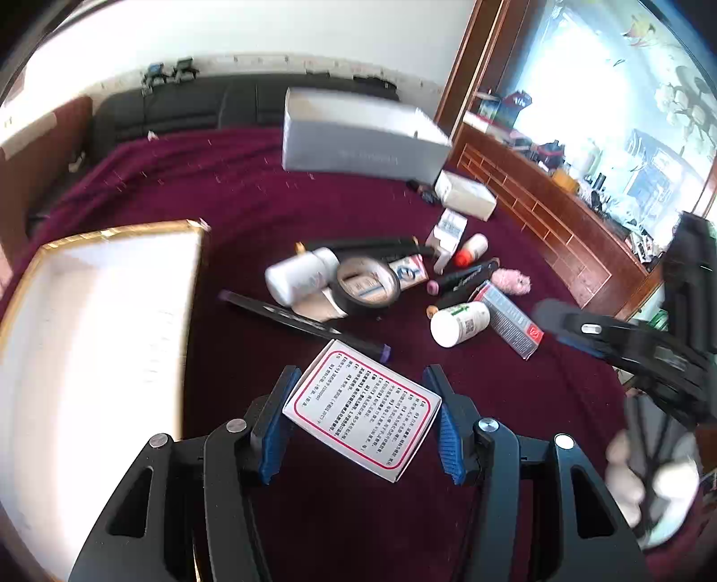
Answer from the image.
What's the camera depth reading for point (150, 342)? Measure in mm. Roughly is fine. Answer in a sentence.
In this image, the depth of point (150, 342) is roughly 151mm.
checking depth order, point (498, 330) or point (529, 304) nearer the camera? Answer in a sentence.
Out of point (498, 330) and point (529, 304), closest to the camera is point (498, 330).
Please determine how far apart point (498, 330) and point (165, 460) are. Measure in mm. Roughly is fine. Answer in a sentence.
The direct distance between point (498, 330) and point (165, 460) works out to 295mm.
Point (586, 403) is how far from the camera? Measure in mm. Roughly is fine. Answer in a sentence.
The distance between the lens and point (586, 403) is 237mm.
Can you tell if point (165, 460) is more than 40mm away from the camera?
Yes
